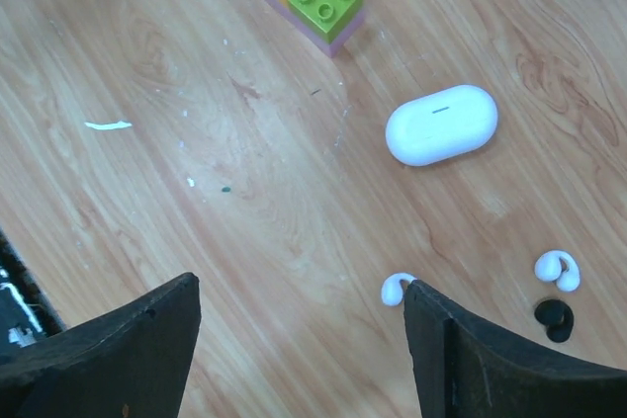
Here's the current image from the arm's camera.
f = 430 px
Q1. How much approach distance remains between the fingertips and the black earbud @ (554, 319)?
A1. 0.045 meters

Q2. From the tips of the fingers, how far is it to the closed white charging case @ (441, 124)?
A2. 0.151 meters

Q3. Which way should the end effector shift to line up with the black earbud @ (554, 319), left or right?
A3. Right

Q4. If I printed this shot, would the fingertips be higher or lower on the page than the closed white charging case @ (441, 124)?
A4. Lower

